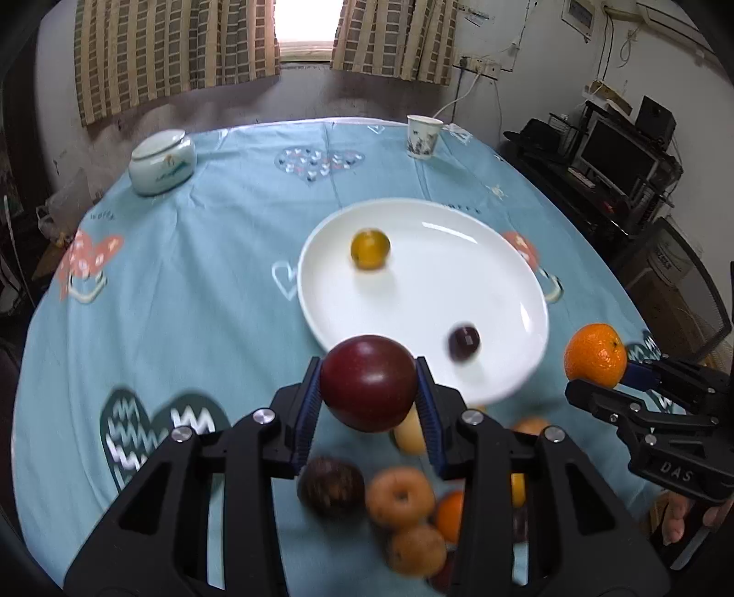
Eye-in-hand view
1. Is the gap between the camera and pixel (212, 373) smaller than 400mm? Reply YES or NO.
YES
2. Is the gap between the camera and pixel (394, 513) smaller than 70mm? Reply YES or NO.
NO
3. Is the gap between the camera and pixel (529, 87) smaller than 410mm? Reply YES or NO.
NO
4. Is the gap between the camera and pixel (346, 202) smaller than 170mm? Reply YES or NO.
NO
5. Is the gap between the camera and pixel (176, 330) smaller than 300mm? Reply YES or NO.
YES
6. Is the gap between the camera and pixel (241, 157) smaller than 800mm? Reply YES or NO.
YES
